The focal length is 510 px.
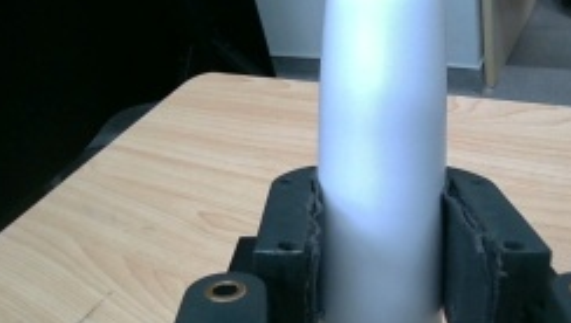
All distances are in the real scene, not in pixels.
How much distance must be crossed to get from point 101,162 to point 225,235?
0.180m

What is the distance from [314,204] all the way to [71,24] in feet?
4.326

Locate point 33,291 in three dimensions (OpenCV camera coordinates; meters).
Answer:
(-0.170, 0.089, 0.360)

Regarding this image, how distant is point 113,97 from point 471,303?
1416 millimetres

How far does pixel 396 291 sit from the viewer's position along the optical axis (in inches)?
3.45

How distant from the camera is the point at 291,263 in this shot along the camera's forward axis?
7.3 cm

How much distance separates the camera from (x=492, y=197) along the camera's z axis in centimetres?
8.6

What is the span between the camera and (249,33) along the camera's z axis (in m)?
1.484

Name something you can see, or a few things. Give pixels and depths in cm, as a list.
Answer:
- white electric toothbrush (382,165): 8.7 cm

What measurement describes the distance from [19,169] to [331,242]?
4.299ft

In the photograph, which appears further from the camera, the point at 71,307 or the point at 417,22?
the point at 71,307

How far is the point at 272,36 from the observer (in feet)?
5.305

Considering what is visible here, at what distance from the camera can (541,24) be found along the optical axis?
1.588 metres

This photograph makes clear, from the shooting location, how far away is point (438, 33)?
0.091 m

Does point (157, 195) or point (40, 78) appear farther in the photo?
point (40, 78)

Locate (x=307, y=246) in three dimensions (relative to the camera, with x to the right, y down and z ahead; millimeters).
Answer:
(3, 13, 75)

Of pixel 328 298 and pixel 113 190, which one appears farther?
pixel 113 190

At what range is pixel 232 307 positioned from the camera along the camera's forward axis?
0.066 m
